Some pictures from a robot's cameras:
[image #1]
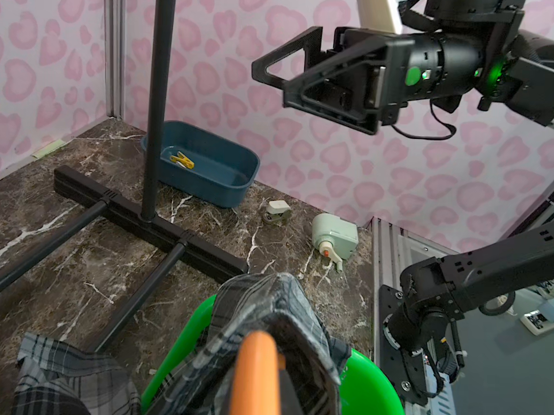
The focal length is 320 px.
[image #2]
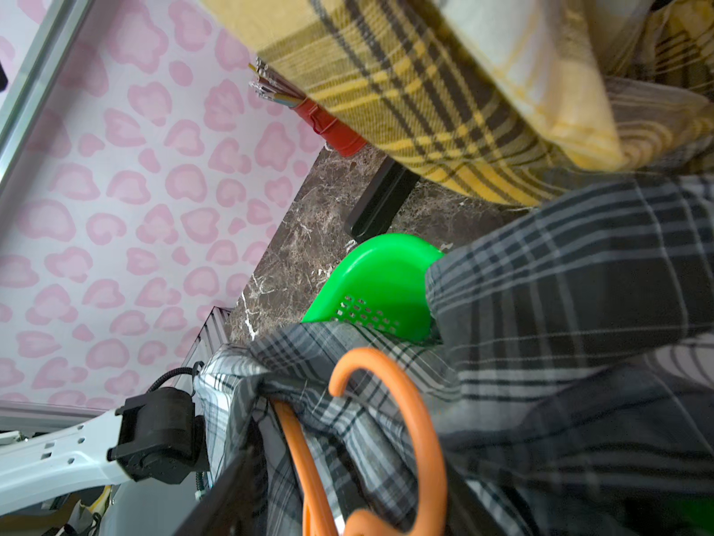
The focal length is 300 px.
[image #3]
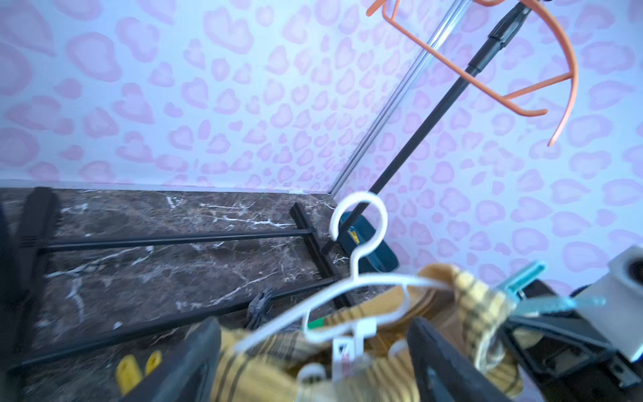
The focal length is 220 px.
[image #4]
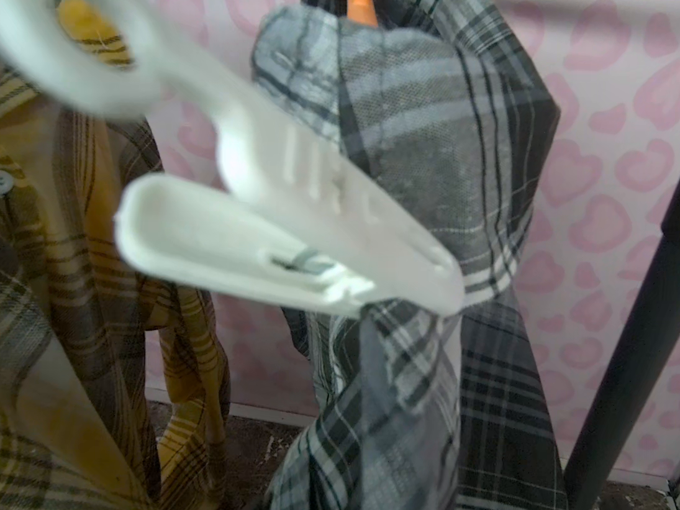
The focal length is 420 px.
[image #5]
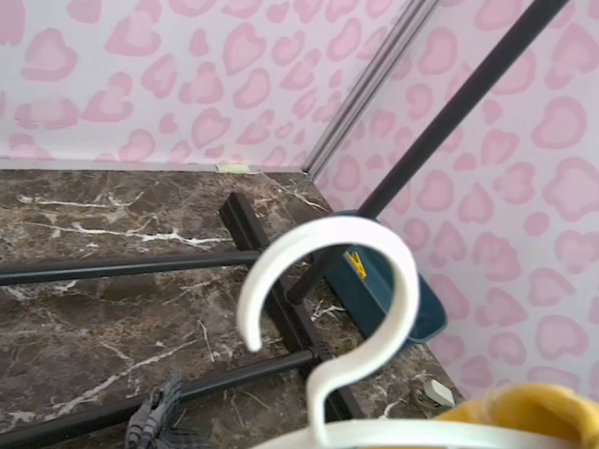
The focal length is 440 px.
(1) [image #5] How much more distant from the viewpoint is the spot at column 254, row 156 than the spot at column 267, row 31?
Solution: It's 8 inches deeper.
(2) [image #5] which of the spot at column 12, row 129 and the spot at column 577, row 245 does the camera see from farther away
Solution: The more distant is the spot at column 577, row 245.
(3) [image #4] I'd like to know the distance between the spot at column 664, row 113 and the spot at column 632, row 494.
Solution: approx 21 inches
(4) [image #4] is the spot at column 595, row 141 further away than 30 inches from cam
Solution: no
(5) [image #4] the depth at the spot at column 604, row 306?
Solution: The camera is 19 inches from the spot at column 604, row 306.
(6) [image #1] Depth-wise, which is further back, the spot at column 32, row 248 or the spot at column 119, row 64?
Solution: That's the spot at column 119, row 64.
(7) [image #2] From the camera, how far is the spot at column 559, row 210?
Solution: Roughly 5 inches.
